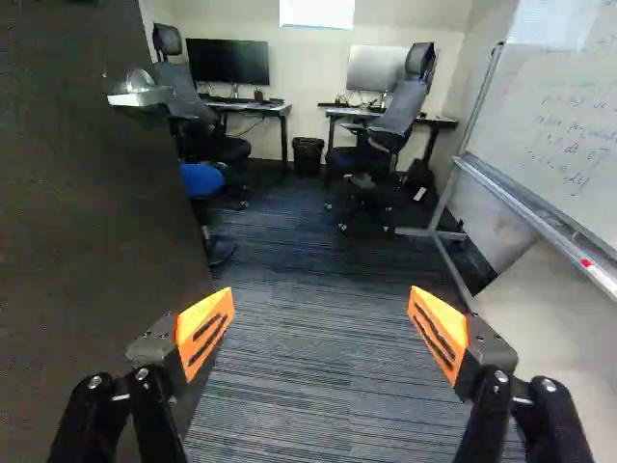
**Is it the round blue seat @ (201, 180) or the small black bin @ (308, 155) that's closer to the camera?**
the round blue seat

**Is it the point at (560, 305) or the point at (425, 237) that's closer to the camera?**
the point at (560, 305)

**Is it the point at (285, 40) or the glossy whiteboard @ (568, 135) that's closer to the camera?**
the glossy whiteboard @ (568, 135)

